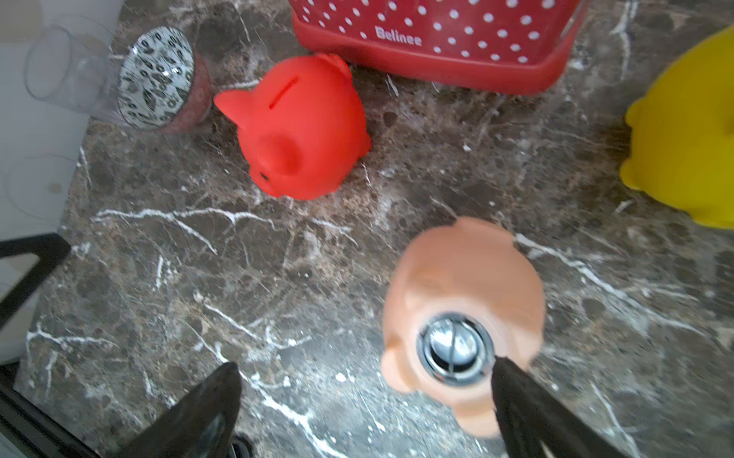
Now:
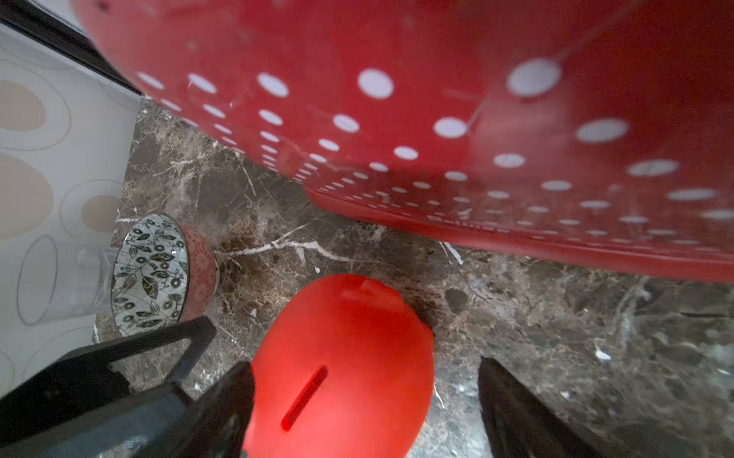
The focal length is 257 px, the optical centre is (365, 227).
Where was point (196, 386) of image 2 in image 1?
[183, 188]
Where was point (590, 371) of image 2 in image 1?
[458, 157]
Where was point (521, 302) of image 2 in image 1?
[429, 119]
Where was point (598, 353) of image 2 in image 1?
[464, 146]
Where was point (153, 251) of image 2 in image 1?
[154, 69]
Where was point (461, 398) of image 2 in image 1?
[382, 179]
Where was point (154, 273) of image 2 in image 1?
[153, 91]
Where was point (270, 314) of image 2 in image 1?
hidden
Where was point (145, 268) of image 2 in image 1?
[146, 83]
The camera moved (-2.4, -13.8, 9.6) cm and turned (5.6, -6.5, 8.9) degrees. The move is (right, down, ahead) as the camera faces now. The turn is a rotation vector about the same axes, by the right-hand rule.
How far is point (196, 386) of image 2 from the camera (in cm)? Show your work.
Same point in image 1: (183, 188)
Lens distortion: small, but non-square pixels can throw off triangulation
Estimated depth ≈ 27.5 cm
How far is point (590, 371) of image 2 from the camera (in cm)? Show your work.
Same point in image 1: (458, 157)
Lens distortion: small, but non-square pixels can throw off triangulation
Estimated depth ≈ 15.5 cm
